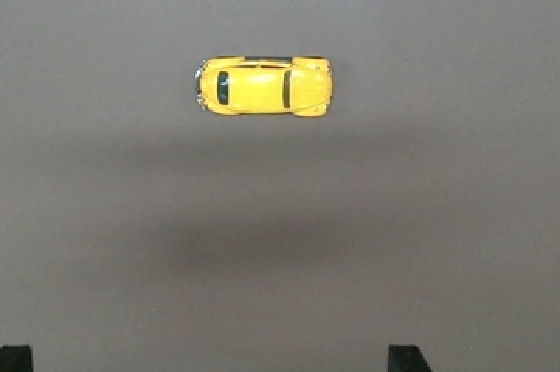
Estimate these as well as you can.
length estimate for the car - 0.109 m
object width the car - 0.046 m
